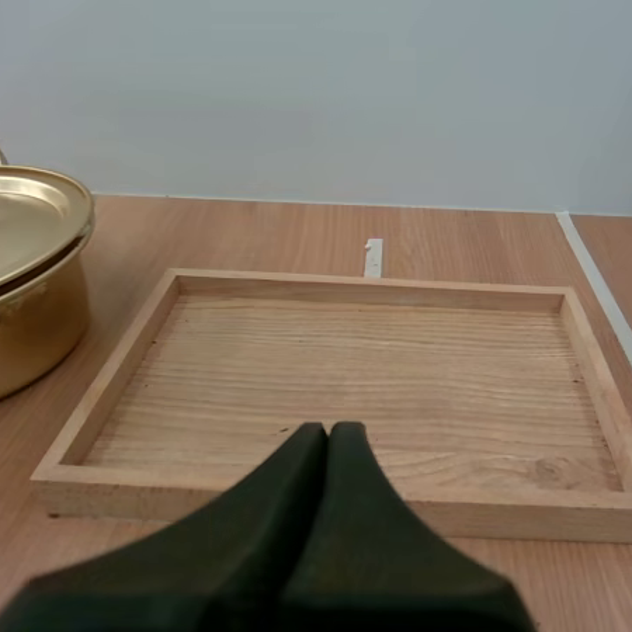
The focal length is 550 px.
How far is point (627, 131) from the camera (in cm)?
43.9
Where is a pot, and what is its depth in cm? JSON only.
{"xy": [16, 224], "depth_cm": 29.1}
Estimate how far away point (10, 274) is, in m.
0.242
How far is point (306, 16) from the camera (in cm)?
39.1
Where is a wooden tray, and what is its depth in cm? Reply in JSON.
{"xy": [481, 386], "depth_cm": 29.6}
